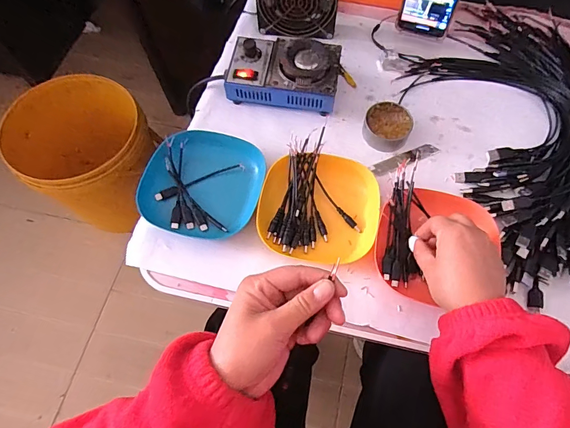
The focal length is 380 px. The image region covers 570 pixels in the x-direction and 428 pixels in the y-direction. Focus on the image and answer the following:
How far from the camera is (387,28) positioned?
588mm

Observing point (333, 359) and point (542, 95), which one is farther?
point (333, 359)

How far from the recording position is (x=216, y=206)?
1.558 feet

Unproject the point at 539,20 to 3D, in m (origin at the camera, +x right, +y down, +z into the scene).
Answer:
(0.421, -0.320, 0.596)

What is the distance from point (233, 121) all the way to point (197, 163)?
3.50 inches

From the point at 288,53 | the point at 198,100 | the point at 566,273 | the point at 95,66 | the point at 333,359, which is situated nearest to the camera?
the point at 566,273

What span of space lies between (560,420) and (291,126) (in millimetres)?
431

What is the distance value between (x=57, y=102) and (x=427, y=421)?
94.9 cm

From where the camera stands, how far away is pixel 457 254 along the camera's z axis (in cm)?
34.2

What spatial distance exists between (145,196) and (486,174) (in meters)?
0.429

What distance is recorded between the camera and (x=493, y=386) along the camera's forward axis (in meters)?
0.292

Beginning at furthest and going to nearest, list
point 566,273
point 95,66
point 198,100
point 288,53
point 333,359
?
point 95,66, point 333,359, point 198,100, point 288,53, point 566,273

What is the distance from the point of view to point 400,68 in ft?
1.854

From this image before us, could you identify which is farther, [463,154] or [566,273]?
[463,154]

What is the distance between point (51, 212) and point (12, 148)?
27.4cm

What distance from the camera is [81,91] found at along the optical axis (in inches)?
35.71

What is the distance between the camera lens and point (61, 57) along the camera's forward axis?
1.270 metres

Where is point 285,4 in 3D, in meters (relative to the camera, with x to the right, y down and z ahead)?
(0.002, -0.307, 0.558)

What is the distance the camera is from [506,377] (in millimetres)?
286

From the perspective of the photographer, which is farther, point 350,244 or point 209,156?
point 209,156

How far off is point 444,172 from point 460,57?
21.7cm

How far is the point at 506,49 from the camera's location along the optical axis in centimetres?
57.1

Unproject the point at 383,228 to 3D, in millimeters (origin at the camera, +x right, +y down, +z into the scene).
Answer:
(115, 17, 431)
